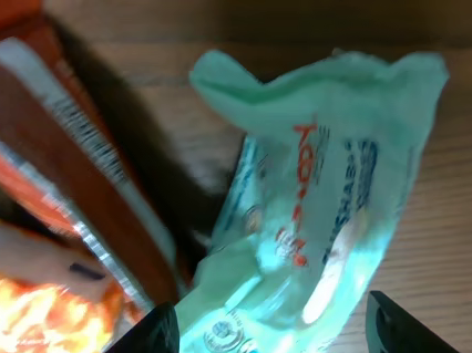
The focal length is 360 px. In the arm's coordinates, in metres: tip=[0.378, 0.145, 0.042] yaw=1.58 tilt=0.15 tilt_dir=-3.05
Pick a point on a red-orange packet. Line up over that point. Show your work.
Red-orange packet: at (0, 101)
Spot straight below the gripper: (261, 307)
Gap right in the image ≈ -0.069 m
Gap up in the image ≈ 0.059 m
Image right, in the arm's axes = (cos(yaw), sin(yaw)) = (cos(1.58), sin(1.58)) = (-0.009, 1.000)
Image up, in the arm's axes = (-sin(yaw), cos(yaw)) = (-1.000, -0.009)
Move = gap right * image right + gap up * image up = -0.069 * (-0.009, 1.000) + 0.059 * (-1.000, -0.009) = (-0.058, -0.070) m
Target = tip + move = (0.378, 0.145) + (-0.058, -0.070) = (0.320, 0.075) m
Length of the move = sqrt((-0.058)^2 + (-0.070)^2) = 0.091 m
Already lined up (within 0.02 m)? 0.091 >= 0.02, so no
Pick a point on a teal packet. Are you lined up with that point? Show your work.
Teal packet: at (335, 121)
Spot straight below the gripper: (261, 307)
Gap right in the image ≈ 0.021 m
Gap up in the image ≈ 0.052 m
Image right, in the arm's axes = (cos(yaw), sin(yaw)) = (cos(1.58), sin(1.58)) = (-0.009, 1.000)
Image up, in the arm's axes = (-sin(yaw), cos(yaw)) = (-1.000, -0.009)
Move = gap right * image right + gap up * image up = 0.021 * (-0.009, 1.000) + 0.052 * (-1.000, -0.009) = (-0.052, 0.021) m
Target = tip + move = (0.378, 0.145) + (-0.052, 0.021) = (0.326, 0.166) m
Length of the move = sqrt((-0.052)^2 + 0.021^2) = 0.056 m
Lined up (within 0.02 m)? 0.056 >= 0.02, so no
